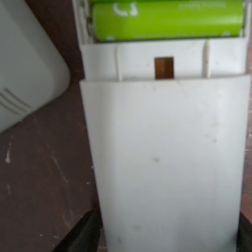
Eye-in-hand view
**Question:** Is the spot at (35, 242) less than 20 cm away from where the picture was taken? (Y/N)
**Answer:** Y.

**Question:** Range to the spot at (5, 142)? (in cm) Tell me briefly.
**Answer:** About 9.7 cm.

**Question:** Compare the depth of the spot at (91, 183) and the spot at (170, 29). Which is farther? Tell me briefly.
**Answer:** The spot at (91, 183) lies farther out.

**Question:** How far is the spot at (26, 137) from me, looking through this camera? (in cm) Tell me briefly.
**Answer:** About 9.4 cm.

**Question:** Does the spot at (36, 113) fall at a range of less than 20 cm from the camera? (Y/N)
**Answer:** Y.

**Question:** Length of the straight line joining the spot at (225, 214) and the spot at (26, 137)? (in cm) Tell me briefly.
**Answer:** They're about 8.4 cm apart.

**Question:** does the camera sit more than 20 cm from the spot at (225, 214)
(Y/N)
**Answer:** N.

